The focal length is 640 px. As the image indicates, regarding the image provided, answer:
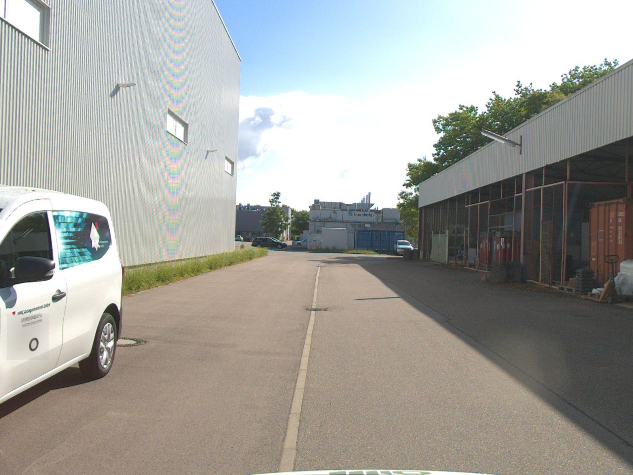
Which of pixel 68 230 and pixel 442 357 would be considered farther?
pixel 442 357

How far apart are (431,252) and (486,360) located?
37247mm

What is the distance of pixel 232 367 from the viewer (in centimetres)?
759

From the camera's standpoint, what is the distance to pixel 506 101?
183 ft

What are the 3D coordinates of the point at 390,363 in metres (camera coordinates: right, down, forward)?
(0.92, 1.50, 7.95)

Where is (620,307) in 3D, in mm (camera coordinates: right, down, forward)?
(6951, 1529, 14290)

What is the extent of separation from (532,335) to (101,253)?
6691mm

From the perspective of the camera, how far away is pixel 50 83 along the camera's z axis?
16403mm

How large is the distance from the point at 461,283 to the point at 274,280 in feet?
22.1

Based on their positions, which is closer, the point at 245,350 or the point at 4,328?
the point at 4,328

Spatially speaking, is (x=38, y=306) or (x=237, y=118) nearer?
(x=38, y=306)

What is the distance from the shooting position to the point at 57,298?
5413 millimetres

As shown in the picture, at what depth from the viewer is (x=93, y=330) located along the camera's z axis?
6264 mm

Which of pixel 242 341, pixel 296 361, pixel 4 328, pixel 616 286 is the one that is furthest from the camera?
pixel 616 286

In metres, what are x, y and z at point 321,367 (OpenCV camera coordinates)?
(0.06, 1.53, 7.91)

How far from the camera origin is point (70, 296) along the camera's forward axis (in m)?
5.62

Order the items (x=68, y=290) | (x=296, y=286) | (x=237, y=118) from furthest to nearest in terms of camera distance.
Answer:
(x=237, y=118) > (x=296, y=286) > (x=68, y=290)

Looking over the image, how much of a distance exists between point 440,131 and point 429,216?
613 inches

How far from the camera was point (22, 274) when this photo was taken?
4683 mm

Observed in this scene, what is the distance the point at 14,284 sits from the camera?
14.7 feet

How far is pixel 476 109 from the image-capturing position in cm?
5959

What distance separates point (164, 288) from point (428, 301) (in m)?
7.07

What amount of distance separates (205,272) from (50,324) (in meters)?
18.9
